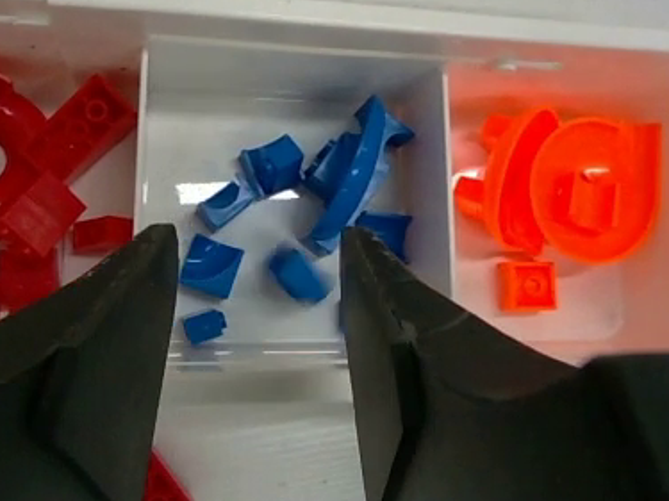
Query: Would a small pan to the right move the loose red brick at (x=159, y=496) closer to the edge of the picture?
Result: yes
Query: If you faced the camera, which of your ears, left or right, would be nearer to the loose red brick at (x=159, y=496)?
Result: right
